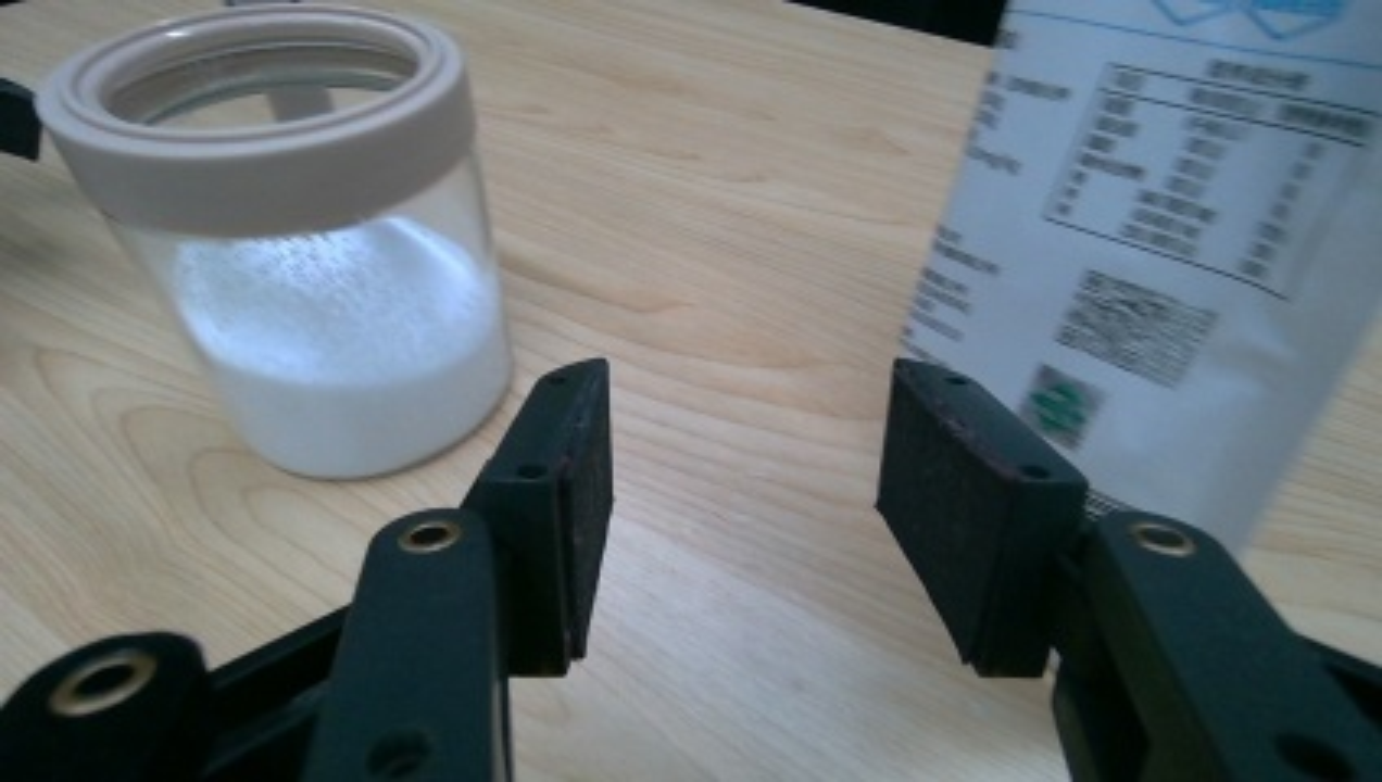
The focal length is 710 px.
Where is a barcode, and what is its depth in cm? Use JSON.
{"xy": [1135, 327], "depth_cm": 12.3}
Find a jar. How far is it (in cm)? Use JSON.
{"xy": [301, 174], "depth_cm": 12.6}
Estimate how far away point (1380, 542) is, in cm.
18.7
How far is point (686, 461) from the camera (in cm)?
19.5
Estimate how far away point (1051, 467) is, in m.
0.074
